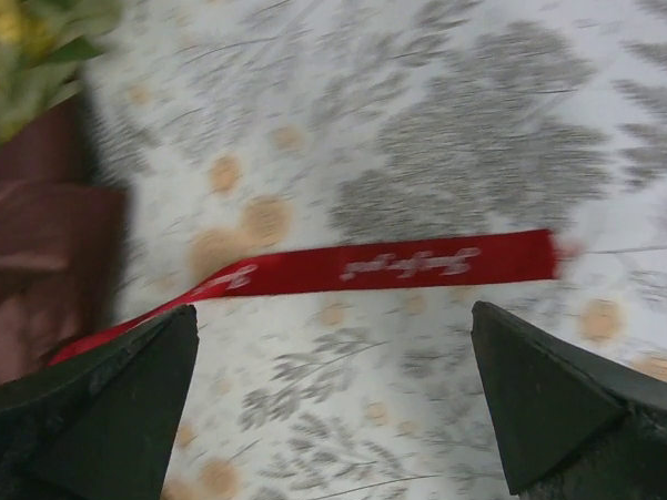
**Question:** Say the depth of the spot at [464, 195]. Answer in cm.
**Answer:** 25.0

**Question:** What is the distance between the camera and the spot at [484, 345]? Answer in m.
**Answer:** 0.137

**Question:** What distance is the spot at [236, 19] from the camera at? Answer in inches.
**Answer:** 11.0

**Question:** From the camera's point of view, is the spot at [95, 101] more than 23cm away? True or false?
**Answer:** true

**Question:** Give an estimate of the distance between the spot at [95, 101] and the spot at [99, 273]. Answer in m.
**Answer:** 0.115

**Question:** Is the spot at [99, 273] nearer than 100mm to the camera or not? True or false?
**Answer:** false

